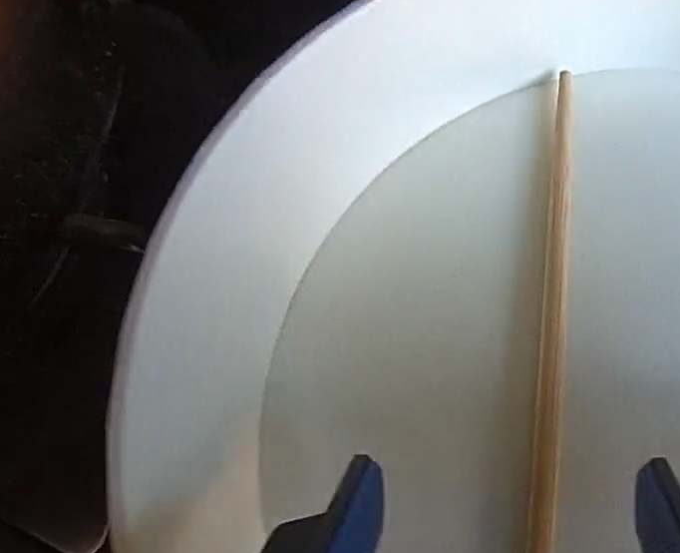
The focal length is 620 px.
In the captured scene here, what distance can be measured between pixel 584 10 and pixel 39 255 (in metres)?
0.189

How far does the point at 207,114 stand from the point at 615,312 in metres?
0.155

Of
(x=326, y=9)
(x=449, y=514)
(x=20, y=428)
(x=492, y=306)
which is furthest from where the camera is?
(x=326, y=9)

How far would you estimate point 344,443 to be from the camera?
0.523 feet

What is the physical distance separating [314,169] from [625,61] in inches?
4.69

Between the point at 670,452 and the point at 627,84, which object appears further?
the point at 627,84

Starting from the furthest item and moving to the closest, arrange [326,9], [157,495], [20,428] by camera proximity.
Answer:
1. [326,9]
2. [20,428]
3. [157,495]

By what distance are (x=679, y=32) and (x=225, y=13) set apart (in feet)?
0.760

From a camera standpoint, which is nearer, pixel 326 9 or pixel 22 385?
pixel 22 385

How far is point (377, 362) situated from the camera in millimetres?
168

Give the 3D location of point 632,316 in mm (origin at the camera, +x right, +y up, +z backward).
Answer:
(81, -11, -156)

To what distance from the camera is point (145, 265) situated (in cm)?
13.0

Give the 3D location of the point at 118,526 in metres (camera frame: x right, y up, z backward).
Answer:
(-0.045, -0.045, -0.104)

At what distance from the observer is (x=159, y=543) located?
0.110m

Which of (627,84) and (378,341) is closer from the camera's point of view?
(378,341)

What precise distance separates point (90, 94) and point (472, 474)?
6.24 inches

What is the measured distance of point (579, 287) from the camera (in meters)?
0.163

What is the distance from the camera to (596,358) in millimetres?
153

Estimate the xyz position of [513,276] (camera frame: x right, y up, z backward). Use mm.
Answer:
(50, 0, -170)

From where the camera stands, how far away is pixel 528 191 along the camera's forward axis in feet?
0.596

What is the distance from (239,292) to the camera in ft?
0.520

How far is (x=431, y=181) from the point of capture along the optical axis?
7.54 inches
